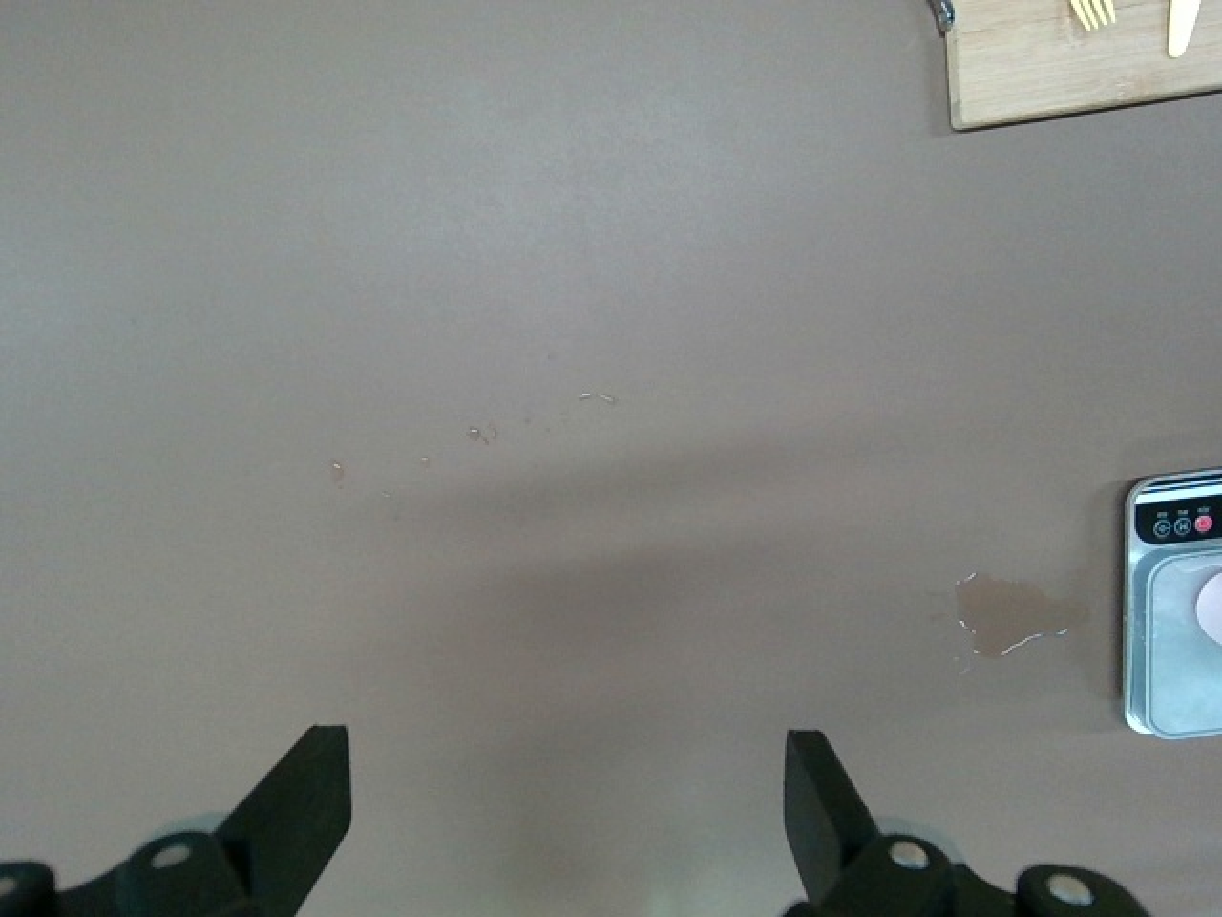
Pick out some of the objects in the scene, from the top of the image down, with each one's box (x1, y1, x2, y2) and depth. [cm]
- wooden cutting board: [947, 0, 1222, 130], 47.2 cm
- silver digital kitchen scale: [1123, 470, 1222, 739], 52.1 cm

